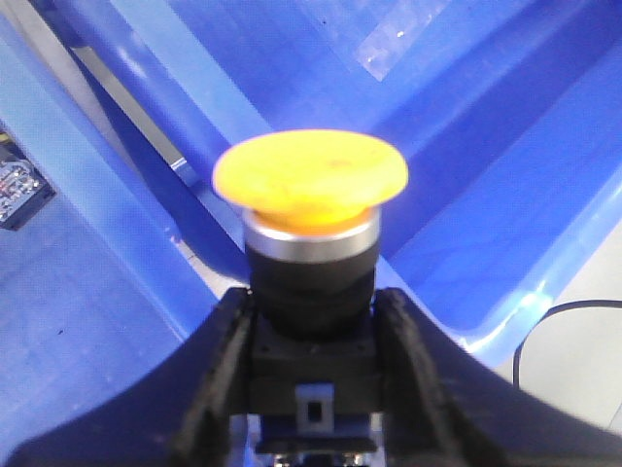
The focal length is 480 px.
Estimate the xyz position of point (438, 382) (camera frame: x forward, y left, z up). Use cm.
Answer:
(7.2, -1.9, -2.5)

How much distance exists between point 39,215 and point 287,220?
274mm

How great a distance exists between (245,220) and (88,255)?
25.2 centimetres

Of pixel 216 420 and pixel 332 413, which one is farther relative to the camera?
pixel 332 413

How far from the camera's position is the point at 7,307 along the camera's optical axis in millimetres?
295

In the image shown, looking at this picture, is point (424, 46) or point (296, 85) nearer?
point (296, 85)

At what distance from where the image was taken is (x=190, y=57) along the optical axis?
7.15 inches

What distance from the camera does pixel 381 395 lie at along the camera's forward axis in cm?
6.8

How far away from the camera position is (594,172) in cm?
23.4

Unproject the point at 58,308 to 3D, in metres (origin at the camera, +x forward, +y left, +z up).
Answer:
(0.301, 0.157, -0.059)

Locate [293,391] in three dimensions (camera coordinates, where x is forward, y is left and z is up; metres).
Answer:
(0.094, 0.003, -0.035)

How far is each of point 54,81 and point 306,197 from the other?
12.9cm

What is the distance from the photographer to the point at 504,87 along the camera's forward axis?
1.406 ft

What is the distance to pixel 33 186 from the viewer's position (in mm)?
286

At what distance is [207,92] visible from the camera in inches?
7.10

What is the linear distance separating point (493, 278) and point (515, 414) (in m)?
0.155

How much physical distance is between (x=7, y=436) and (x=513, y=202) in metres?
0.324

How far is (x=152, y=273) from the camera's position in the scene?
159 millimetres

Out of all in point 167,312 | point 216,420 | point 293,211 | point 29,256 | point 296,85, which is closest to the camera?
point 216,420

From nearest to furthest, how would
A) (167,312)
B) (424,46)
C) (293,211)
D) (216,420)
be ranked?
(216,420), (293,211), (167,312), (424,46)

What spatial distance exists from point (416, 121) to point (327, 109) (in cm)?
7.8

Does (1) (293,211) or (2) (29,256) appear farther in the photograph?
(2) (29,256)

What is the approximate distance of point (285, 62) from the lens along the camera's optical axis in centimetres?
38.1
